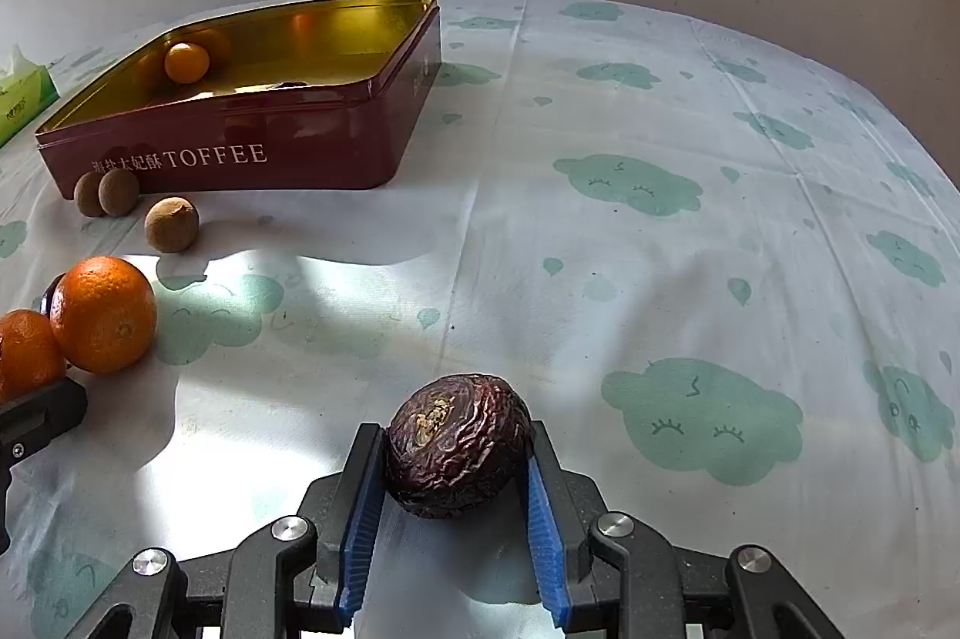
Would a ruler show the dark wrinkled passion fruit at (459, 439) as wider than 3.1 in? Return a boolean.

False

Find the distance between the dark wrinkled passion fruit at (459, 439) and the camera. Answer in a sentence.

The camera sees the dark wrinkled passion fruit at (459, 439) at a depth of 4.0 in.

